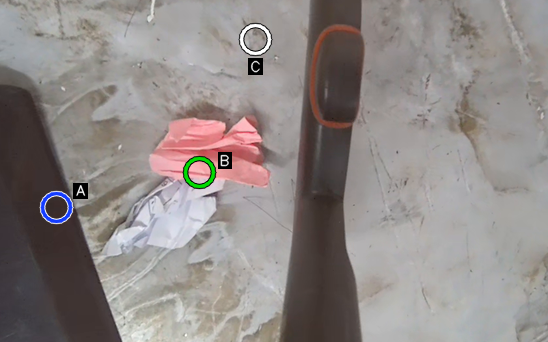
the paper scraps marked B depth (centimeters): 27
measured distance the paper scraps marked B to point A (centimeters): 8
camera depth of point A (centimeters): 25
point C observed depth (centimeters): 27
